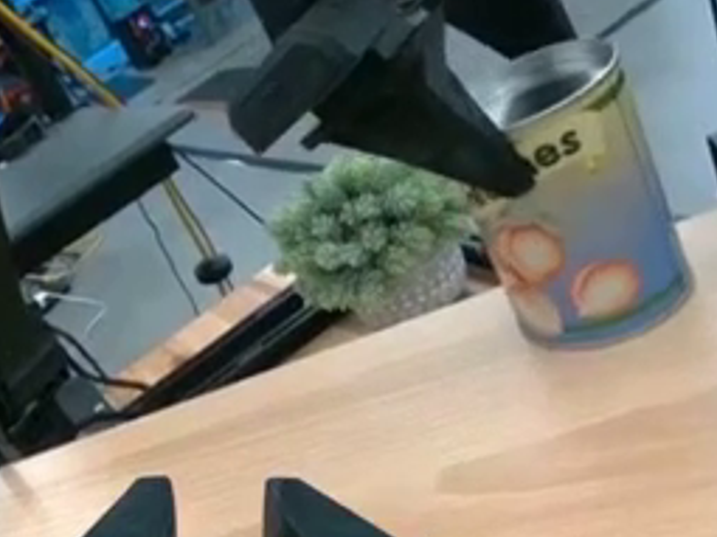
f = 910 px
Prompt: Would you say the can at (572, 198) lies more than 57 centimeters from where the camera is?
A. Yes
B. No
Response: B

